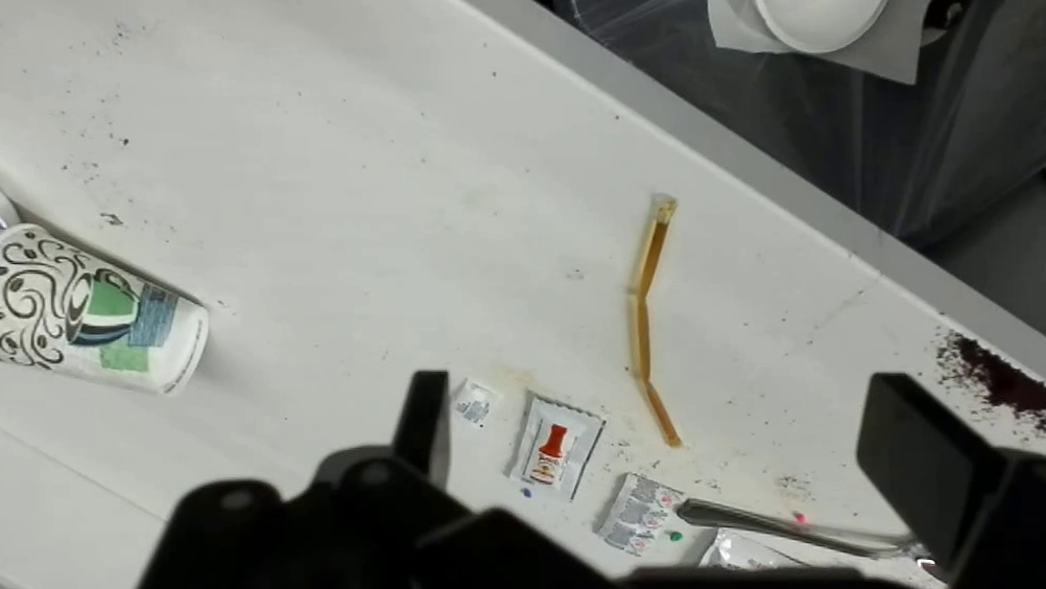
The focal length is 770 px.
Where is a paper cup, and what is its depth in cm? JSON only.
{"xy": [82, 313], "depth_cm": 45.5}
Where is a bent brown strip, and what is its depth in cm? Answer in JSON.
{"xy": [642, 333], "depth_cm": 38.6}
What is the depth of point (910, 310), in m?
0.33
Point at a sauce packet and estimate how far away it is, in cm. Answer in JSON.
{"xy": [555, 451], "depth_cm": 46.2}
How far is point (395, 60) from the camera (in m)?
0.33
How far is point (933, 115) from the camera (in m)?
0.67
